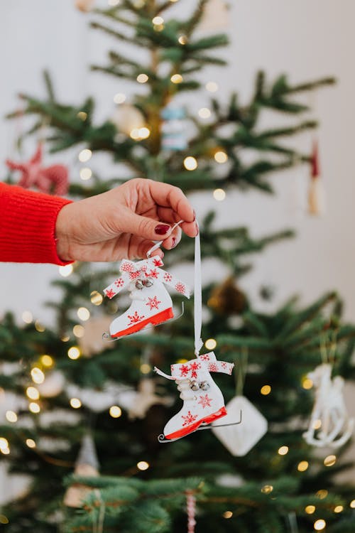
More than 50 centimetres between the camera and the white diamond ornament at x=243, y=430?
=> yes
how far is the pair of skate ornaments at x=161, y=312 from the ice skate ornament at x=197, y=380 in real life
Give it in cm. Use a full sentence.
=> The pair of skate ornaments at x=161, y=312 lies at a distance from the ice skate ornament at x=197, y=380 of about 6.7 centimetres.
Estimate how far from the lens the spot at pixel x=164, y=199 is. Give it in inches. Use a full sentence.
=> From the viewpoint of this photo, the spot at pixel x=164, y=199 is 32.5 inches away.
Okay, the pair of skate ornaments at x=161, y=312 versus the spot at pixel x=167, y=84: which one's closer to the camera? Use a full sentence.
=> In the depth comparison of the pair of skate ornaments at x=161, y=312 and the spot at pixel x=167, y=84, the closer one is the pair of skate ornaments at x=161, y=312.
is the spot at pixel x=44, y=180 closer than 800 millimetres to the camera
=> no
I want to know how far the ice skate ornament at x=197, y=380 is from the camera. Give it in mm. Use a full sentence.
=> The camera sees the ice skate ornament at x=197, y=380 at a depth of 799 millimetres.
